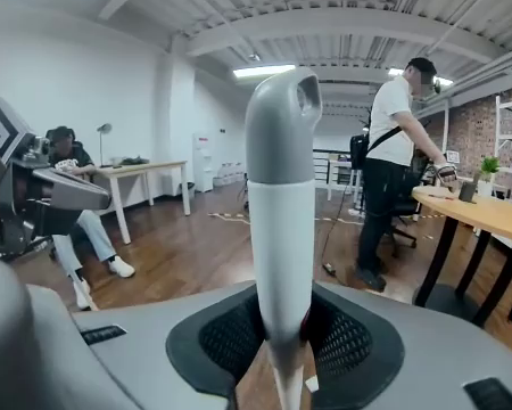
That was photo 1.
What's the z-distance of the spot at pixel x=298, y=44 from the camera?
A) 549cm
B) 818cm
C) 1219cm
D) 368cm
D)
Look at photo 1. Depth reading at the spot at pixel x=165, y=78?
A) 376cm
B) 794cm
A)
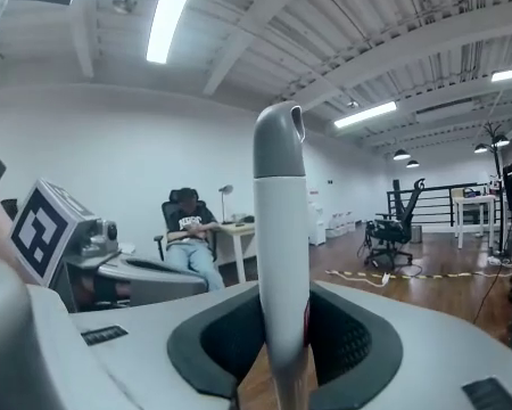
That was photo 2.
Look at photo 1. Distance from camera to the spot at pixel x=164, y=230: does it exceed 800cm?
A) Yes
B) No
B)
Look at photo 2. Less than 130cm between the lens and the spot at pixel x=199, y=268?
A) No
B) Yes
A)
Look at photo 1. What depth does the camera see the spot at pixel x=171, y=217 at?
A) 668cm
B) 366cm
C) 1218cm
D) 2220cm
B)
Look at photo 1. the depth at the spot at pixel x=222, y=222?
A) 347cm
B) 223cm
A)
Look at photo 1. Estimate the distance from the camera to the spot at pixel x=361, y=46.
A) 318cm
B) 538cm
A)
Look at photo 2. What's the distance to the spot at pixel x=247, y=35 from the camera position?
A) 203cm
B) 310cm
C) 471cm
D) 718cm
A)
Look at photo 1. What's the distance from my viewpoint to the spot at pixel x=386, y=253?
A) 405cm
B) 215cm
B)
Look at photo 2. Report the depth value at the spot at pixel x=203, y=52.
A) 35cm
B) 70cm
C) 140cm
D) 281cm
D)
